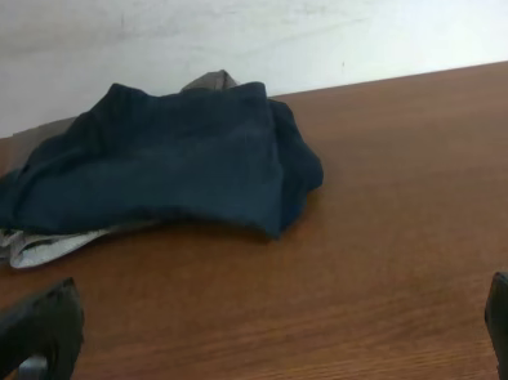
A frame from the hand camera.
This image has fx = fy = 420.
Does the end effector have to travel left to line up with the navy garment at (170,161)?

yes

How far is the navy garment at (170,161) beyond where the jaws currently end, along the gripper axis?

28.1 centimeters.

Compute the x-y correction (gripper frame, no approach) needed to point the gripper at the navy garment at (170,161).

11.1 centimeters left and 11.3 centimeters down.

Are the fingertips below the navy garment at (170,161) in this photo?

Yes.

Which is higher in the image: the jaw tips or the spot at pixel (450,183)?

The spot at pixel (450,183).

